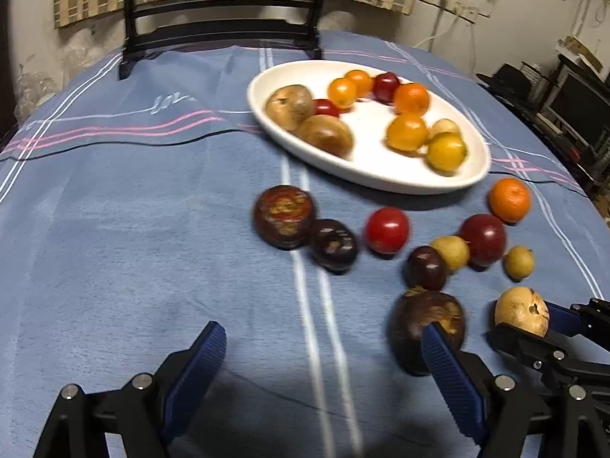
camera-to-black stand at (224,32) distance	37.7 cm.
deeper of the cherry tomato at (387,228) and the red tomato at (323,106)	The red tomato.
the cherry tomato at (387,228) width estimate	2.8 cm.
